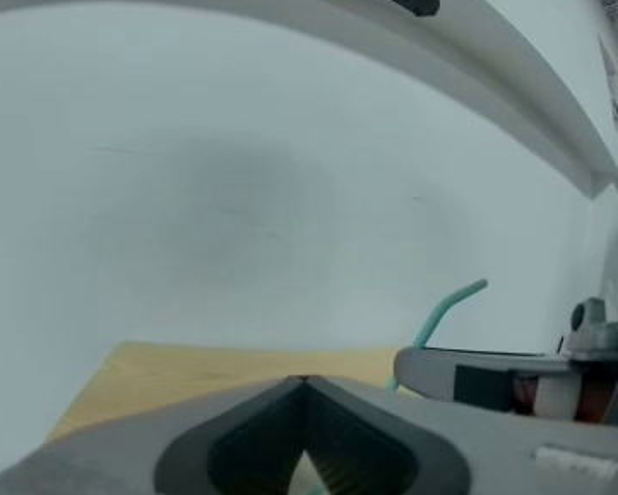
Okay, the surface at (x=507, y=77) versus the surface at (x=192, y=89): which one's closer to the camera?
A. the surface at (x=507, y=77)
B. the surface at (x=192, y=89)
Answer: B
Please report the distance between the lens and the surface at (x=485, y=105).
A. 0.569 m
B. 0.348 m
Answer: A
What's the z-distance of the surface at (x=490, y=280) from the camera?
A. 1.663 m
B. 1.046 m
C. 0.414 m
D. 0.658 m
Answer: D
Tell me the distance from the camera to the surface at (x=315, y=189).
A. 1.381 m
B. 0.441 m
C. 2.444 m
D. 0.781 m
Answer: B
